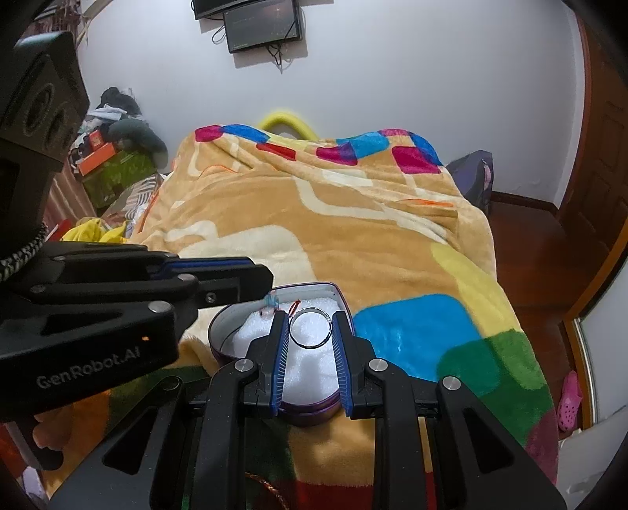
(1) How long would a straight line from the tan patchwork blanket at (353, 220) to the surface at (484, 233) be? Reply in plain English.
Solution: A string stretched from the tan patchwork blanket at (353, 220) to the surface at (484, 233) would measure 27 centimetres.
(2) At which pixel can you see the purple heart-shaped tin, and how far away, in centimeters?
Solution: (314, 412), 11 centimetres
